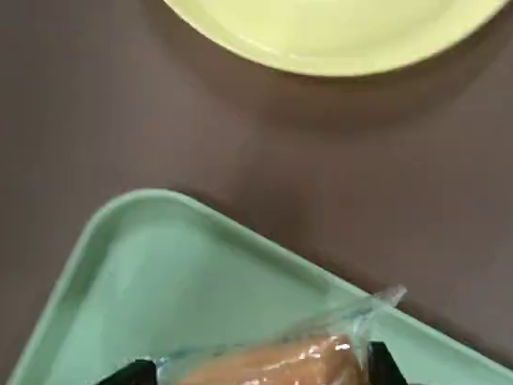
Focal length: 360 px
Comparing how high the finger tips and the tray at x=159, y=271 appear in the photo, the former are lower.
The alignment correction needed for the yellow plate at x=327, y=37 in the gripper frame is 28 millimeters right and 132 millimeters up.
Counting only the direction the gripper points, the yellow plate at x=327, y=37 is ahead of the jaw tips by 16 millimeters.
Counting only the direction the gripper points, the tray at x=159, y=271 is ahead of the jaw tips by 13 millimeters.
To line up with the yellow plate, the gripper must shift right.
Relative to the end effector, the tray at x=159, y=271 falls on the left.
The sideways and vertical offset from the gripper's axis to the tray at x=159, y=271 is 47 millimeters left and 30 millimeters up.
